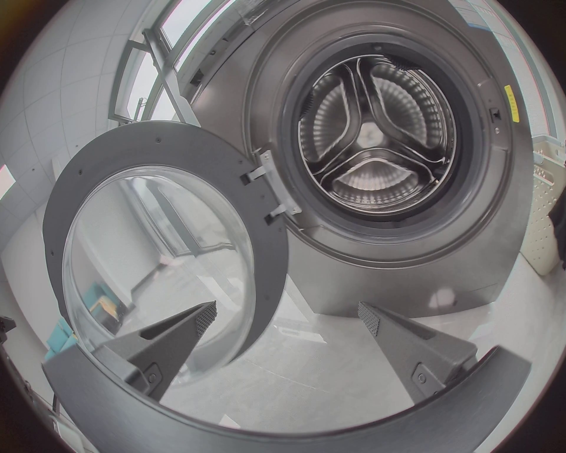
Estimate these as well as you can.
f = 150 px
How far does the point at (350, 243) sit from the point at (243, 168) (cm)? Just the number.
23.6
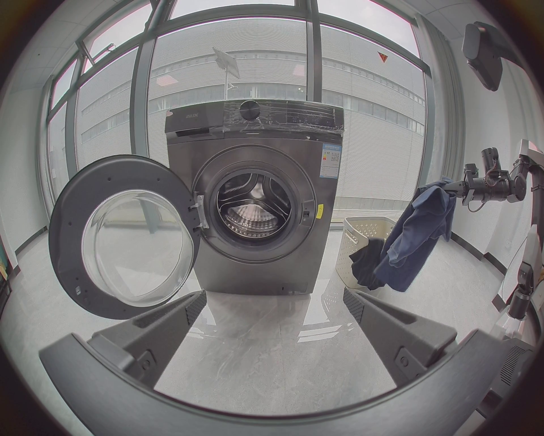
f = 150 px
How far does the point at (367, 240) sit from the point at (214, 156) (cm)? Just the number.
70.7
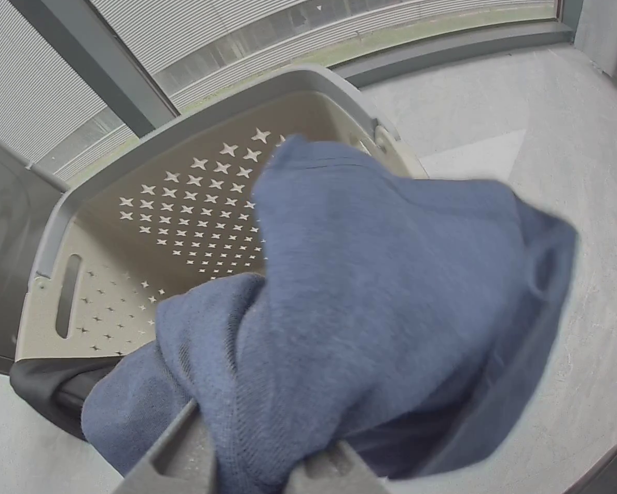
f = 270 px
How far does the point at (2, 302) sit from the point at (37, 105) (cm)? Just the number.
71.1
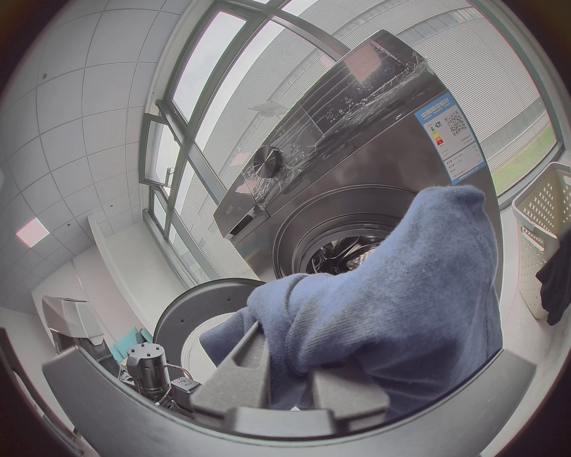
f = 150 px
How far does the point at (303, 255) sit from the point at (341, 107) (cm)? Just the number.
28.5
